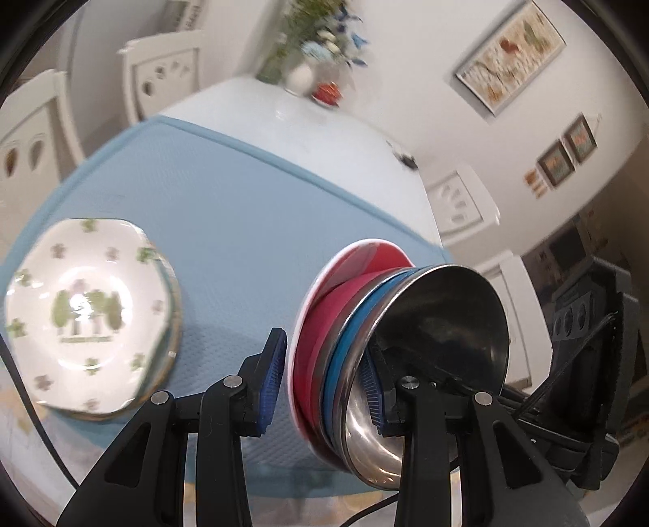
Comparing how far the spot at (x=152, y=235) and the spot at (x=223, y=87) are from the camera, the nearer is the spot at (x=152, y=235).
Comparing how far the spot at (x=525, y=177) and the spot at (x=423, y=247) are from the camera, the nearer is the spot at (x=423, y=247).
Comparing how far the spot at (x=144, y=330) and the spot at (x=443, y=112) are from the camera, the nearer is the spot at (x=144, y=330).
